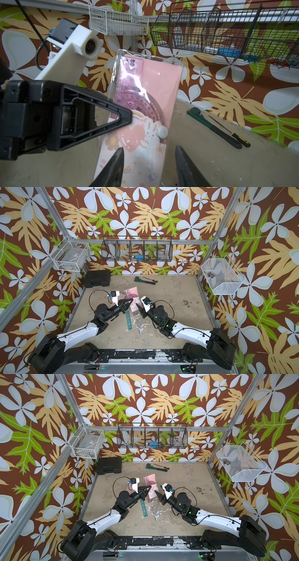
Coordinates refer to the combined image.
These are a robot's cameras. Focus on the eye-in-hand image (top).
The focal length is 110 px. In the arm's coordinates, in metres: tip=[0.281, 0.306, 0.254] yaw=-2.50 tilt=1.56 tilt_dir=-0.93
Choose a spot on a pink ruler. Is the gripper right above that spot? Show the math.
Pink ruler: at (127, 76)
Where the gripper would land: (147, 179)
Error right in the picture ≈ -0.029 m
Error up in the picture ≈ 0.065 m
Picture right, in the arm's axes = (cos(yaw), sin(yaw)) = (cos(-2.50), sin(-2.50)) = (-0.801, -0.598)
Picture up, in the arm's axes = (-sin(yaw), cos(yaw)) = (0.598, -0.801)
Move = error right × picture right + error up × picture up = -0.029 × (-0.801, -0.598) + 0.065 × (0.598, -0.801) = (0.062, -0.035) m
Goal = tip + move = (0.281, 0.306) + (0.062, -0.035) = (0.343, 0.271) m
Distance to move = √(0.062² + (-0.035)²) = 0.071 m
Lined up (within 0.02 m)? 0.071 ≥ 0.02, so no
